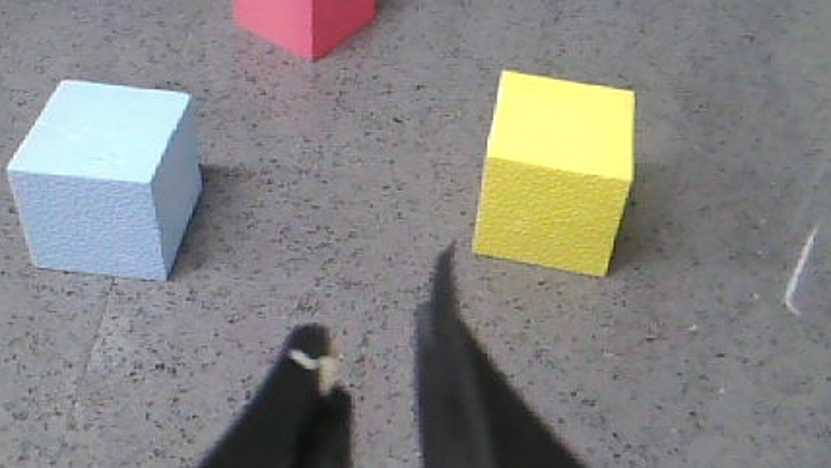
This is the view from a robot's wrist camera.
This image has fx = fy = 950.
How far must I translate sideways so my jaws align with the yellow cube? 76 mm to the right
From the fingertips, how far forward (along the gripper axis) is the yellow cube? about 263 mm
